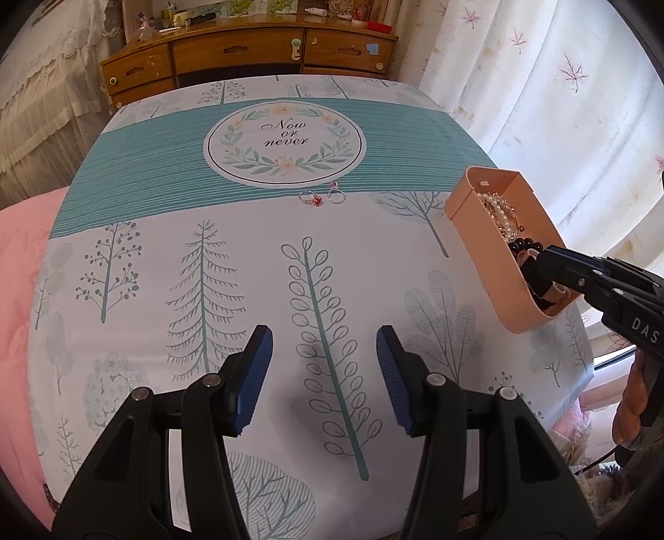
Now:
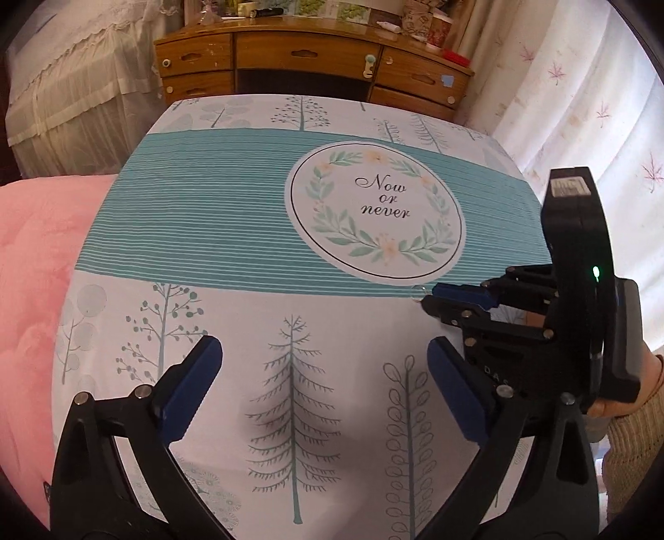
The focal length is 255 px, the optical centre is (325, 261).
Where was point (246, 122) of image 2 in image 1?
[178, 108]
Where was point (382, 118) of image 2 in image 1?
[294, 83]
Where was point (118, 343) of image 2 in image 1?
[78, 277]
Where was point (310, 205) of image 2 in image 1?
[222, 149]
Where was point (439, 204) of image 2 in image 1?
[339, 131]
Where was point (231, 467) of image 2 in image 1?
[154, 356]
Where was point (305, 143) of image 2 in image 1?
[223, 111]
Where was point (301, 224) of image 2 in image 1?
[214, 162]
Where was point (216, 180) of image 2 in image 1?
[153, 150]
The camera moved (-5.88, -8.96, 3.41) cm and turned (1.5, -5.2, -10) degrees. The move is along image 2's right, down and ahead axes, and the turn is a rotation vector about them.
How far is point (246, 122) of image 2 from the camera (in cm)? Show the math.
Same point in image 1: (178, 108)
Lens distortion: too large to triangulate
Depth by eye ≈ 31.3 cm
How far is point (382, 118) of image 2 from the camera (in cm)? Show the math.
Same point in image 1: (294, 83)
Lens distortion: too large to triangulate
Depth by eye ≈ 36.6 cm
